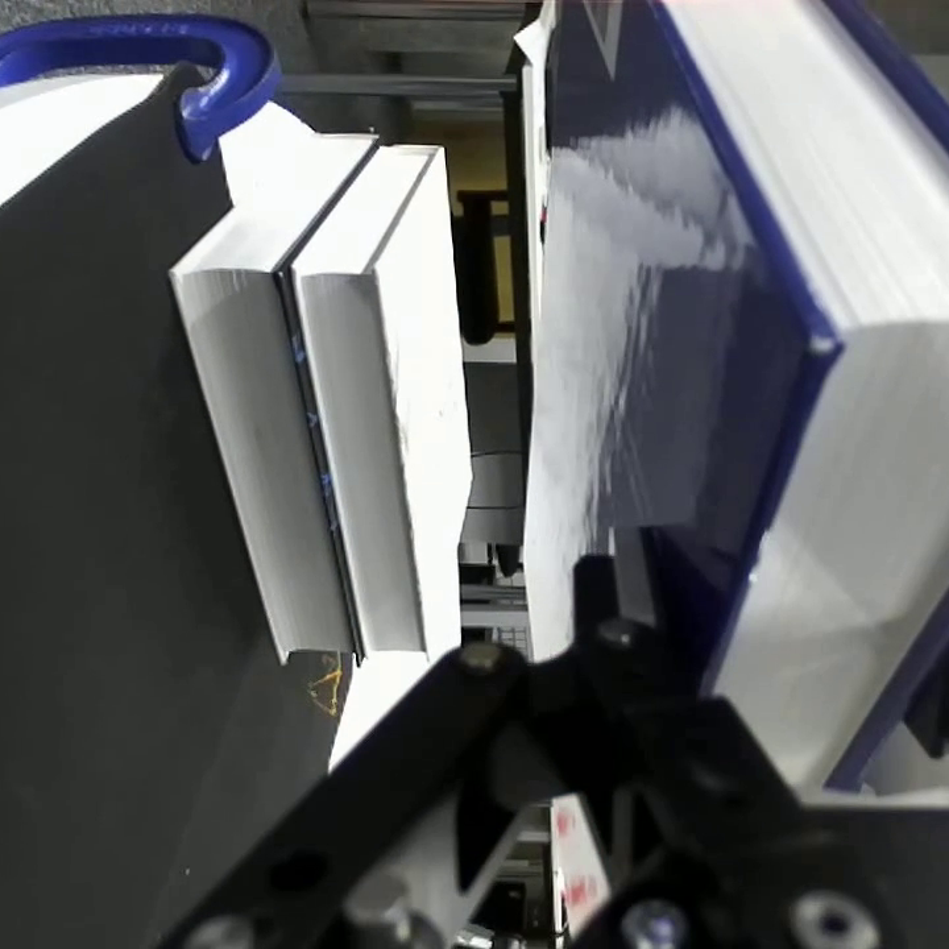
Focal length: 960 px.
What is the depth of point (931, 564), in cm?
11.5
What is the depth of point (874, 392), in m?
0.10
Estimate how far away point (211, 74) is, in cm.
42.7
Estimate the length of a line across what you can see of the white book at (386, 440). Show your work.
Physical size ≈ 24.8 cm
Edges: (364, 167), (404, 648)
Apparent size = √((404 - 364)² + (648 - 167)²) = 483 px
